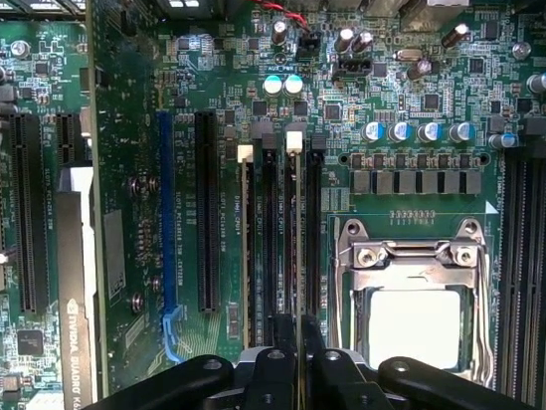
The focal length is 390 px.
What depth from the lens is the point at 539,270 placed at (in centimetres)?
18.9

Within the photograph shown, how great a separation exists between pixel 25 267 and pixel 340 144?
154 mm

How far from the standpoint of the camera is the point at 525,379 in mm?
192

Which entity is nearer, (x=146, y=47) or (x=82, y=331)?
(x=82, y=331)

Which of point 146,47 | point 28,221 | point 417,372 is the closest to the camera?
point 417,372

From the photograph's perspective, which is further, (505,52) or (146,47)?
(505,52)

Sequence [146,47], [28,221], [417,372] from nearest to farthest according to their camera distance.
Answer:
[417,372] < [146,47] < [28,221]

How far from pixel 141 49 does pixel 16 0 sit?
63 mm

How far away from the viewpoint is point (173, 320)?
17.9 centimetres

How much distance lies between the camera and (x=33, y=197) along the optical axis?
17.4 cm

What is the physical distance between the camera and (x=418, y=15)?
0.162m

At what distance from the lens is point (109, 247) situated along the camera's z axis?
0.387ft

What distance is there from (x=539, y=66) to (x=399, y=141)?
0.246 ft

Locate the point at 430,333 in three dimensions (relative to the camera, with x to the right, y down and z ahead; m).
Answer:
(0.074, 0.060, 0.183)

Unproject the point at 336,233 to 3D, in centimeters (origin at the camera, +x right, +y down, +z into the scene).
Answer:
(3.0, 1.3, 18.4)

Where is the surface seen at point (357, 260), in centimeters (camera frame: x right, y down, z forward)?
(3.9, 2.5, 18.1)

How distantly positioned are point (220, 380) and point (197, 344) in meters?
0.097

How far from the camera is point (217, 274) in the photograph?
18.3cm

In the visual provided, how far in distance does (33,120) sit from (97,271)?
100 mm

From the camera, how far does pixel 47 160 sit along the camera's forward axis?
17.8 centimetres

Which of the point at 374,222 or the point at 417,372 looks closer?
the point at 417,372

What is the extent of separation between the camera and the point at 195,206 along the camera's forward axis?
0.182 meters

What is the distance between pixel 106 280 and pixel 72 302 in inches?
0.46
